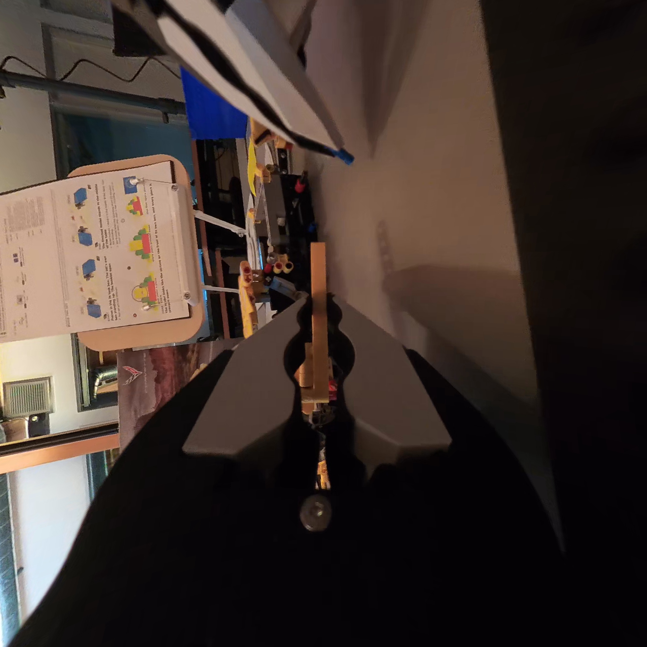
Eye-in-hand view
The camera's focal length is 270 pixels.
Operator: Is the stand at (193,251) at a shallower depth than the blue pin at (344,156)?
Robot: No.
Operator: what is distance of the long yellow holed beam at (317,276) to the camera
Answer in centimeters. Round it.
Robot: 15 cm.
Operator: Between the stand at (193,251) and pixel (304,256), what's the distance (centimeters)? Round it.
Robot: 35 cm.
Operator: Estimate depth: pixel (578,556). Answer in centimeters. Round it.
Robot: 6 cm.
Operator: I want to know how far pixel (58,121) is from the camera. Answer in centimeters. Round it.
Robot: 344 cm.
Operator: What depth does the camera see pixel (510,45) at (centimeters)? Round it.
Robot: 6 cm.
